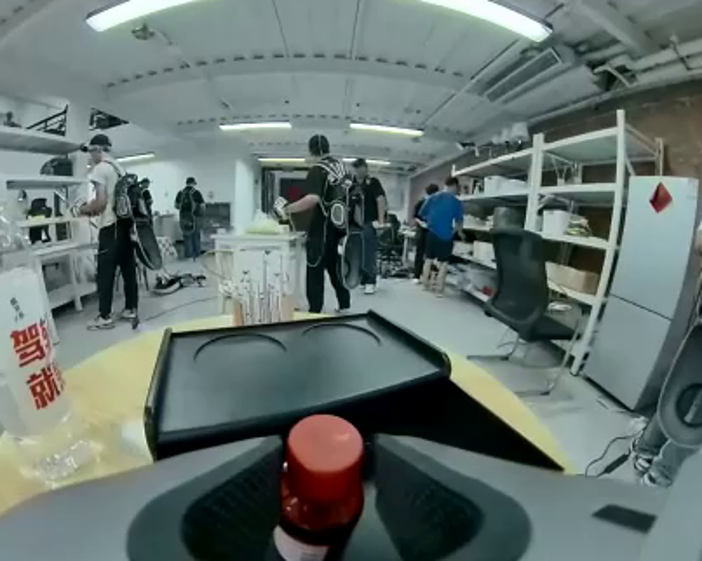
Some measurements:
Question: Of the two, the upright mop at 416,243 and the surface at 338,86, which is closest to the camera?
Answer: Not visible.

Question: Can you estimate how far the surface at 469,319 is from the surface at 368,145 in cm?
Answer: 375 cm.

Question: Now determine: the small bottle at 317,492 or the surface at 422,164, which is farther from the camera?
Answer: The surface at 422,164.

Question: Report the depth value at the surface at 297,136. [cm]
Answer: 468 cm.

